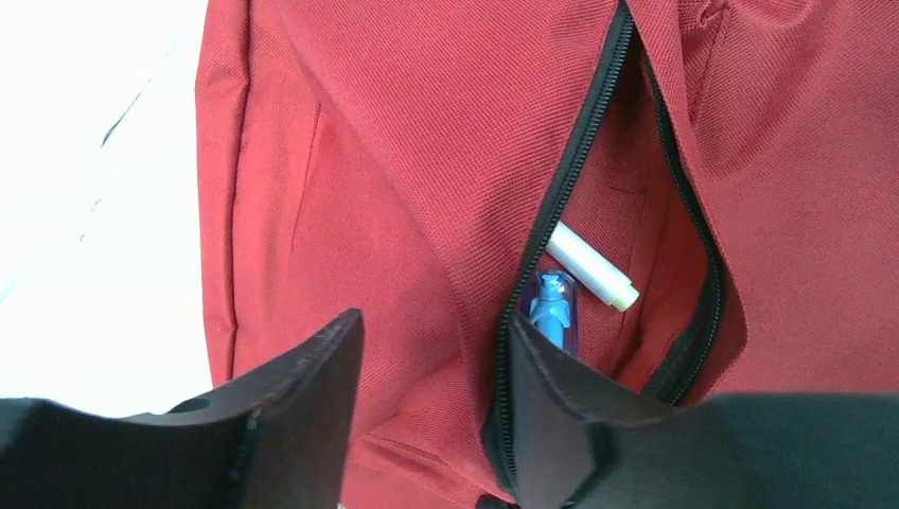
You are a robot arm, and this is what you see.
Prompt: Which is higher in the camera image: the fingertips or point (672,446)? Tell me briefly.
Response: In the camera image, the fingertips appear higher than point (672,446).

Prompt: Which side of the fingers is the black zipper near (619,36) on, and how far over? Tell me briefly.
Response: Roughly 5.7 centimetres right for the black zipper near (619,36).

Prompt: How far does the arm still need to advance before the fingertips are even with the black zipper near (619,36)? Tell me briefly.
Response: Still 5.5 centimetres.

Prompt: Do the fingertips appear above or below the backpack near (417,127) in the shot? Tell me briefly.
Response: The fingertips appear below the backpack near (417,127) in the shot.

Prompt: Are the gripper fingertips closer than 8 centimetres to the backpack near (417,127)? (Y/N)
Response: Y

